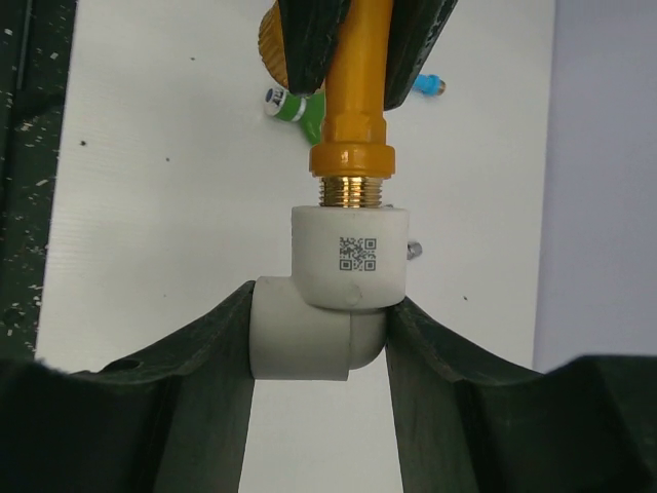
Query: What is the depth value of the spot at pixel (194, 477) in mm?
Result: 78
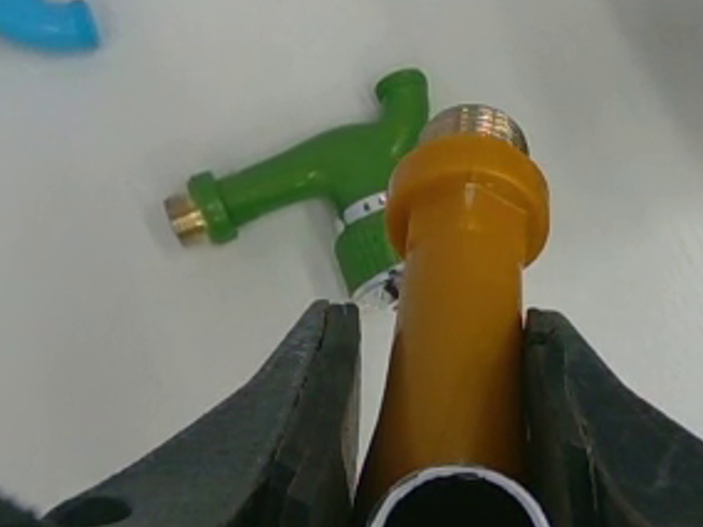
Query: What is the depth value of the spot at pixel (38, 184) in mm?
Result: 373
